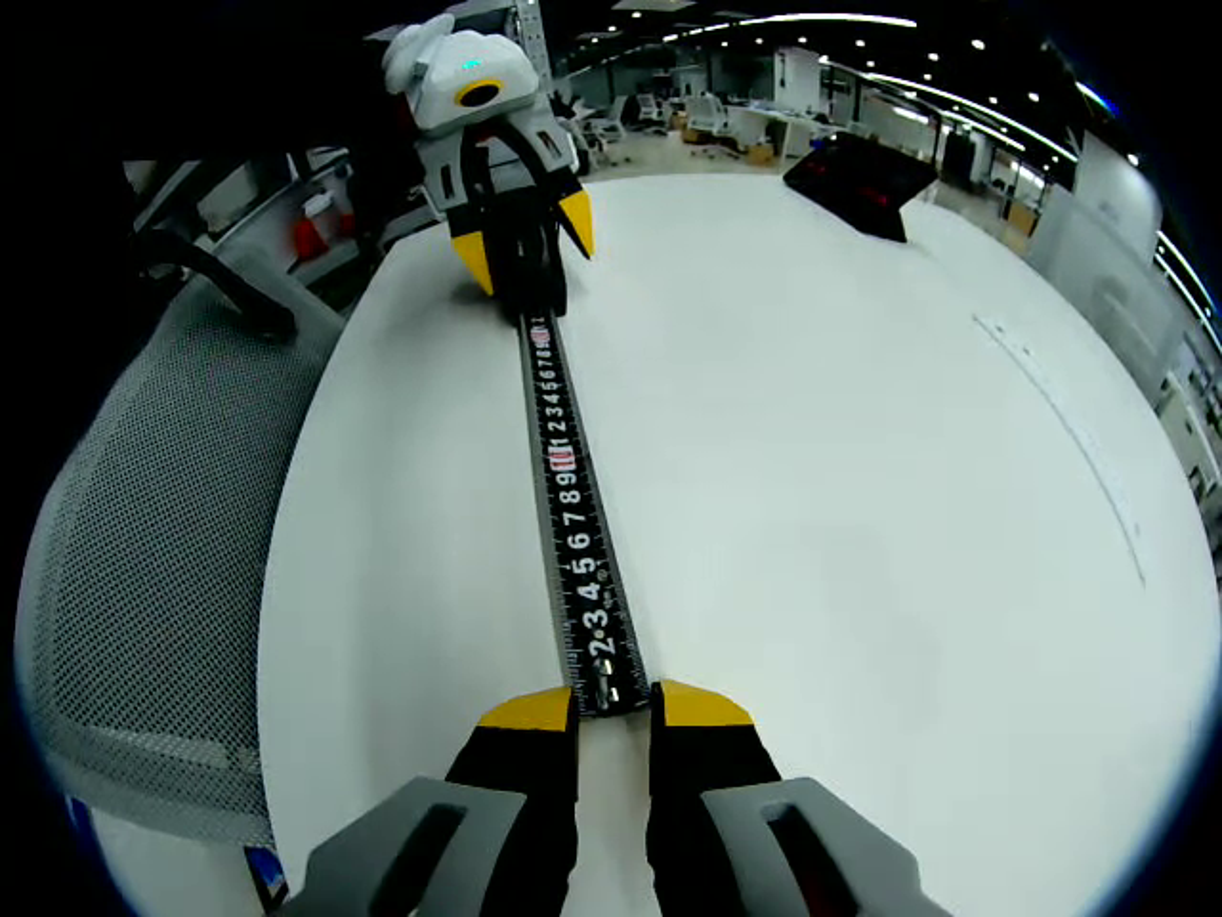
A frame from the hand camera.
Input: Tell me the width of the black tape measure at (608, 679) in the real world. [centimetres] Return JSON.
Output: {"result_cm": 2.4}
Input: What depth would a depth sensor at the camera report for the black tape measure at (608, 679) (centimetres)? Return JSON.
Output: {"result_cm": 11.5}
